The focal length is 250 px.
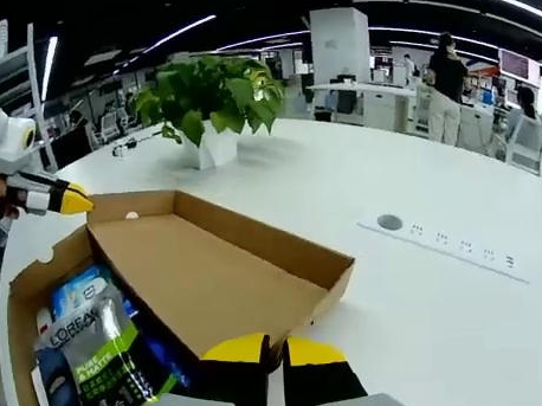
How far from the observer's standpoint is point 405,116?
2700mm

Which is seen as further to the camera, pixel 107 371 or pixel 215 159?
pixel 215 159

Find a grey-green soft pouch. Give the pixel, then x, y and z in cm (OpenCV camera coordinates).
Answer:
[102,361], at (-12.9, 11.5, 12.7)

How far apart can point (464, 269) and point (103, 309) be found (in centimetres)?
41.0

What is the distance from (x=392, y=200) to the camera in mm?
405

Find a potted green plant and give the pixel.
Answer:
[208,101]

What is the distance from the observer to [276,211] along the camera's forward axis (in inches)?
16.10

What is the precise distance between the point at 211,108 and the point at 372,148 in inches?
17.07

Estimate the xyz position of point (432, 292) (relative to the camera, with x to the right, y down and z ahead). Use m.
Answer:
(0.184, 0.098, 0.227)

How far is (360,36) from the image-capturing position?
421.8 centimetres

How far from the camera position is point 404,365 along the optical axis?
0.164 metres

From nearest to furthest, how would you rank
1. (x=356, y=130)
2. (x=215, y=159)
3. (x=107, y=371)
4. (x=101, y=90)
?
1. (x=107, y=371)
2. (x=215, y=159)
3. (x=356, y=130)
4. (x=101, y=90)

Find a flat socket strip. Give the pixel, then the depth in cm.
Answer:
(451, 243), 29.0 cm

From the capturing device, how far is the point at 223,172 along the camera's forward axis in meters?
0.589

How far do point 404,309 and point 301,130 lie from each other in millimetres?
734

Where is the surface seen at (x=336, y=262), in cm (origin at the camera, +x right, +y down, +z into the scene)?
(6.4, 5.7, 23.4)

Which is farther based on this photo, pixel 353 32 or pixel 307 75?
pixel 307 75

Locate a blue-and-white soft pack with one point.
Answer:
(84, 290)

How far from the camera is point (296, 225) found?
37.0 cm

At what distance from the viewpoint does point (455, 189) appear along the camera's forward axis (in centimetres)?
41.9

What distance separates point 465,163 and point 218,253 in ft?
2.219
